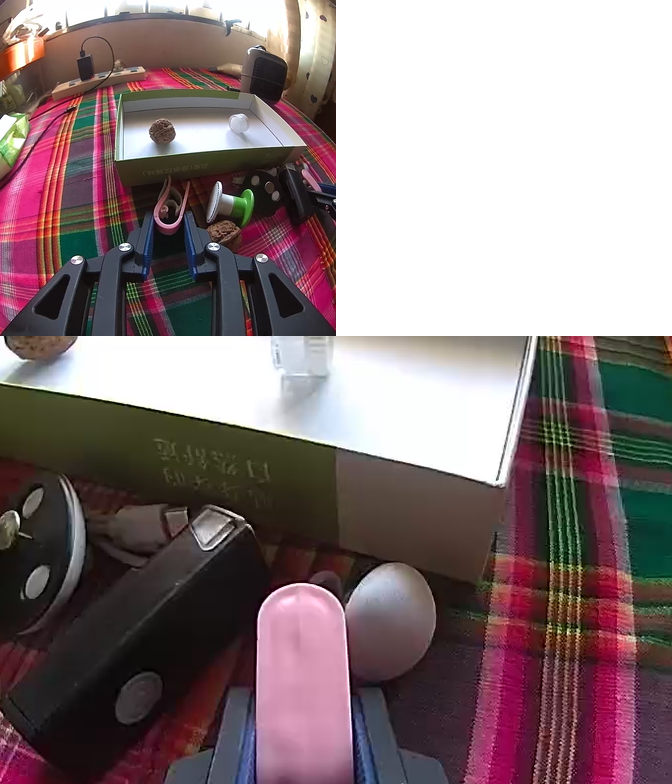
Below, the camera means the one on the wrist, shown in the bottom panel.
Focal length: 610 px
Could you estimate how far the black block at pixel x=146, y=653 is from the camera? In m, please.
0.118 meters

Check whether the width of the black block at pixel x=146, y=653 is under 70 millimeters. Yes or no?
yes

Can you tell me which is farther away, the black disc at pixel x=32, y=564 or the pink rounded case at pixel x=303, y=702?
the black disc

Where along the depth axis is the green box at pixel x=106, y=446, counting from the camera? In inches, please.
6.4 inches

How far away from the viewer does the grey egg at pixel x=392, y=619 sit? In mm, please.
121 millimeters

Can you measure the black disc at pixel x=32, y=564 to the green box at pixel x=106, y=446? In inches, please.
1.6 inches

